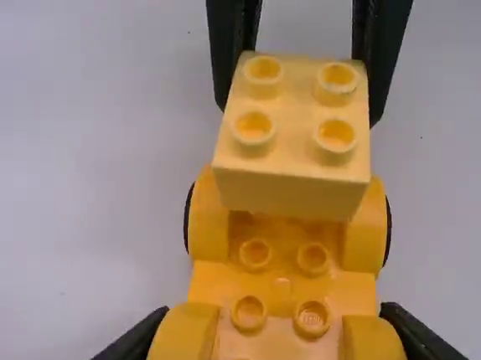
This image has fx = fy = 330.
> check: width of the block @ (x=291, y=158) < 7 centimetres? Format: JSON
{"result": true}
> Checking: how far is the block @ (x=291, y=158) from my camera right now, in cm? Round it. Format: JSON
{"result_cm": 7}
